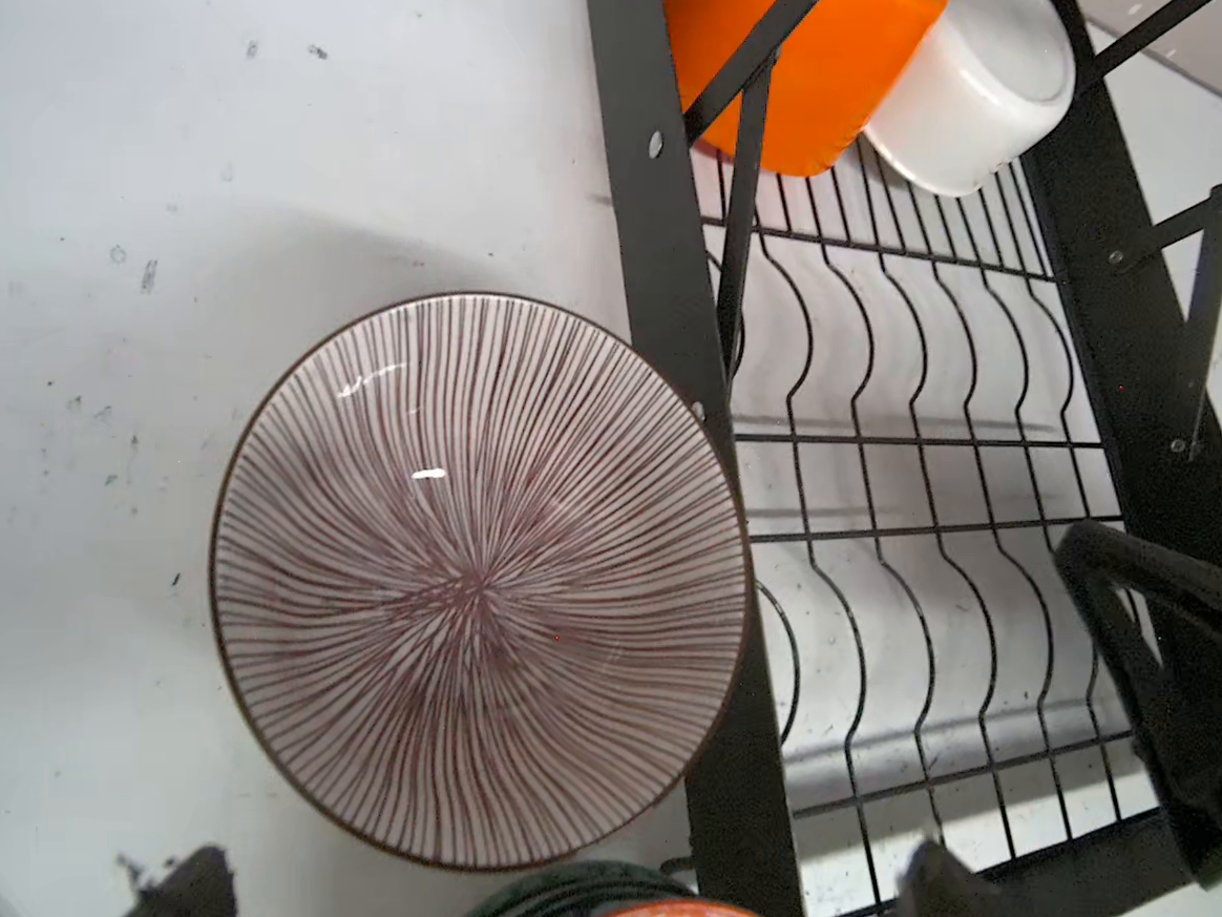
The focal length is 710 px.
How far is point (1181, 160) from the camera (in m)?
0.545
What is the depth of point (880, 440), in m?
0.313
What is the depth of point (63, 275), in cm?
21.8
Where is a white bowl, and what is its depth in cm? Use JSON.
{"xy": [985, 85], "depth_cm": 31.6}
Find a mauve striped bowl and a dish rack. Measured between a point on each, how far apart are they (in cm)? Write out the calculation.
Mauve striped bowl: at (481, 562), depth ≈ 19.4 cm
Dish rack: at (957, 431), depth ≈ 34.3 cm
Gap across the image ≈ 21.7 cm
Depth gap = 34.3 - 19.4 = 14.9 cm
Straight-line distance = sqrt(gap across the image^2 + depth gap^2) = sqrt(21.7^2 + 14.9^2) = 26.3 cm
